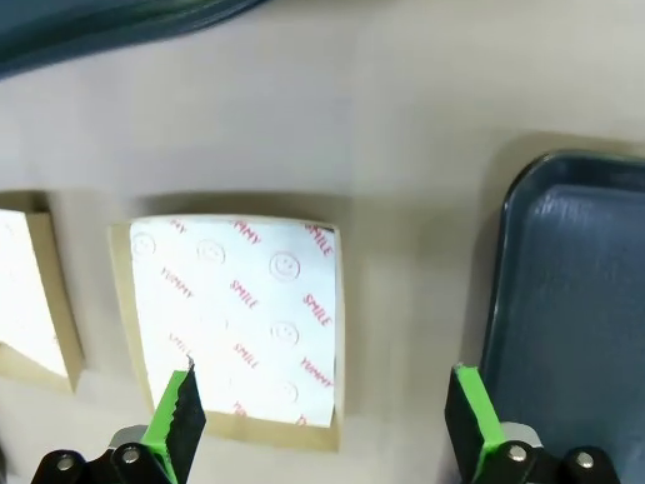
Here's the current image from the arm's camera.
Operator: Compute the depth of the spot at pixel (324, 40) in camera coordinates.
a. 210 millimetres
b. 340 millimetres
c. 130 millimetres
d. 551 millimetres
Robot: a.
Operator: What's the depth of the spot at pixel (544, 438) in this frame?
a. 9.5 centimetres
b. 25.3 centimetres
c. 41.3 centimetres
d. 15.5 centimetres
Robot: b.
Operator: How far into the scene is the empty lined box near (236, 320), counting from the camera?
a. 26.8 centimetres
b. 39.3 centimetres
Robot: a.
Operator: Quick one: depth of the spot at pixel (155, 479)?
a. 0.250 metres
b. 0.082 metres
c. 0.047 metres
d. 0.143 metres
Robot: b.
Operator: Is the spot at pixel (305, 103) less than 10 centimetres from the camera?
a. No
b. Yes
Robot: a.
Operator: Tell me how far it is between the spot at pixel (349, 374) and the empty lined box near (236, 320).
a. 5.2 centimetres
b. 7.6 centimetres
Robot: b.
